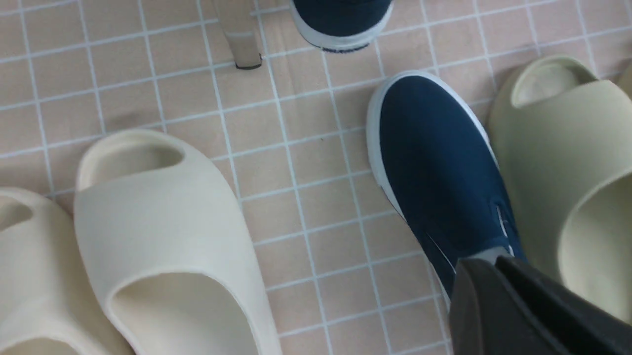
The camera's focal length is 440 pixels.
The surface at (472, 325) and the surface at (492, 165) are 10 inches apart.
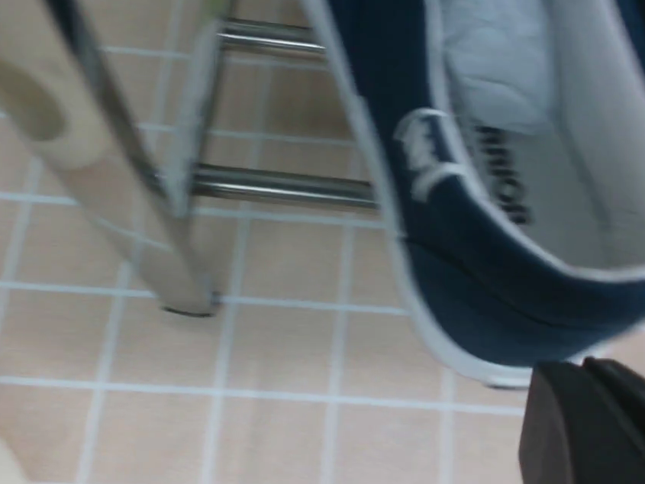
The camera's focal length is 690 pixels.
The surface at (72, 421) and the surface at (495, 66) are 8 inches apart.
